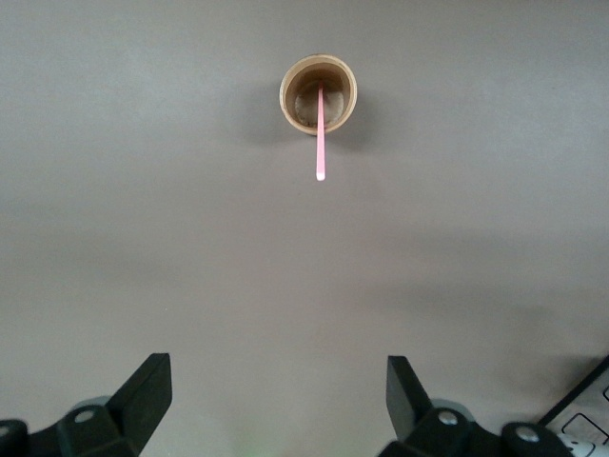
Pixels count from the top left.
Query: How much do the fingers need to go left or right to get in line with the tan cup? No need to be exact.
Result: right 2 inches
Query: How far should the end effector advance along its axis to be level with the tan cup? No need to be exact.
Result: approximately 14 inches
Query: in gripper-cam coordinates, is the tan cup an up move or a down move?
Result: up
